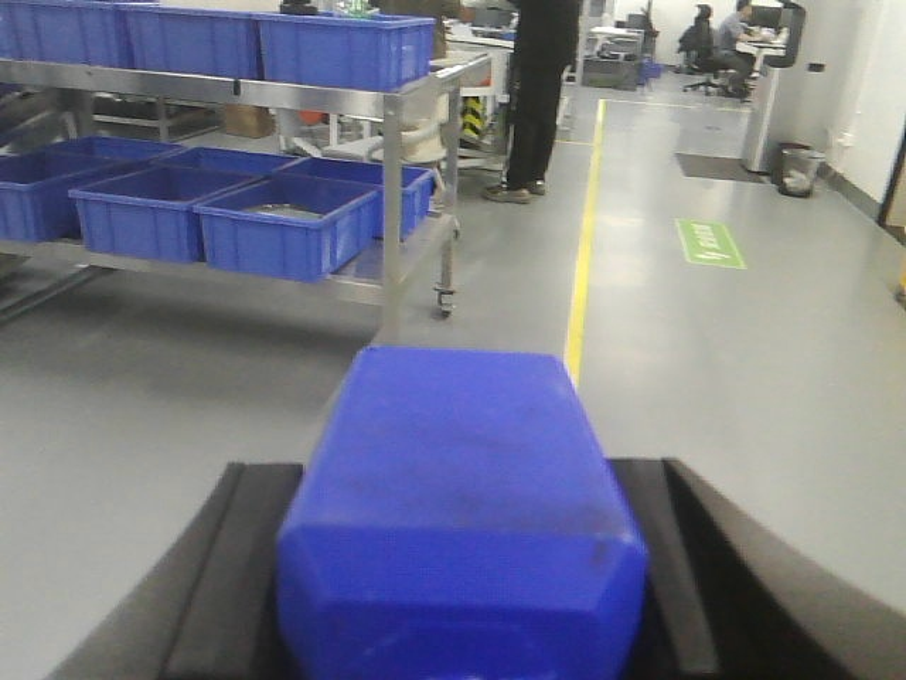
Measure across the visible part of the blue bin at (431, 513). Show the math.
Real span ≈ 3.9 cm
Endpoints: (288, 513), (629, 513)
Span in pixels = 629 − 288 = 341 px
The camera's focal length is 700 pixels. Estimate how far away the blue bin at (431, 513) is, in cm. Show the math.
Depth = focal length × real span / span in pixels = 700 × 3.9 / 341 = 8.0 cm
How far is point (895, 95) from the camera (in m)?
3.440
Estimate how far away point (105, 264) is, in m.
1.865
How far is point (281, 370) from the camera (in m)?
2.055
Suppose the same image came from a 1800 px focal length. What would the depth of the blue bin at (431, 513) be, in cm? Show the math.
Depth = focal length × real span / span in pixels = 1800 × 3.9 / 341 = 20.6 cm
